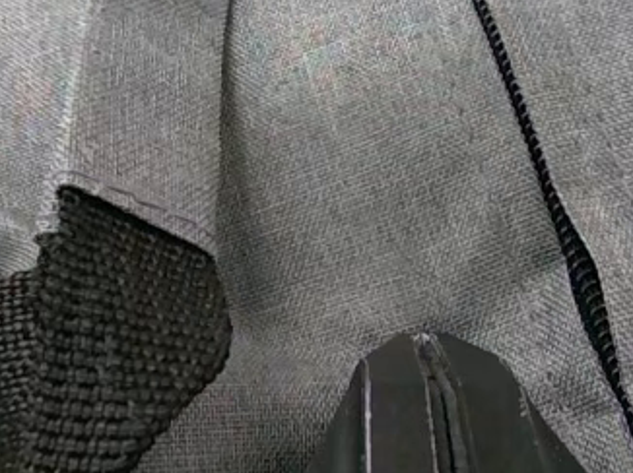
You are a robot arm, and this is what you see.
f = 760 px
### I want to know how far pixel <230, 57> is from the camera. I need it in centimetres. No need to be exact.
11 centimetres.

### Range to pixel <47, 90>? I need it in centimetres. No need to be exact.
11 centimetres.

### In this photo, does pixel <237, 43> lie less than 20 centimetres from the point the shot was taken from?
yep

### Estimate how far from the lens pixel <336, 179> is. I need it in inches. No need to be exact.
I'd estimate 4 inches.

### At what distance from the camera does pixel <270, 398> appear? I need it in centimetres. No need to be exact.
9 centimetres, roughly.

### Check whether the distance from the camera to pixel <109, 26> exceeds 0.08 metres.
yep

